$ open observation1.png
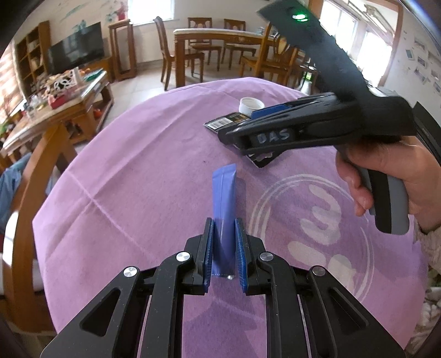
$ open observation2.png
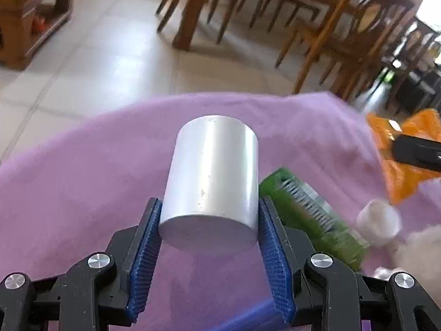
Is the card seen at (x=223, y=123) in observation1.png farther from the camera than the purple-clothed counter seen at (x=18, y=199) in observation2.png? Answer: Yes
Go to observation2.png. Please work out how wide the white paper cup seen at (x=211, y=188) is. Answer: Approx. 3.9 cm
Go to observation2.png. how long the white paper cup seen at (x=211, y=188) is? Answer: Approx. 6.2 cm
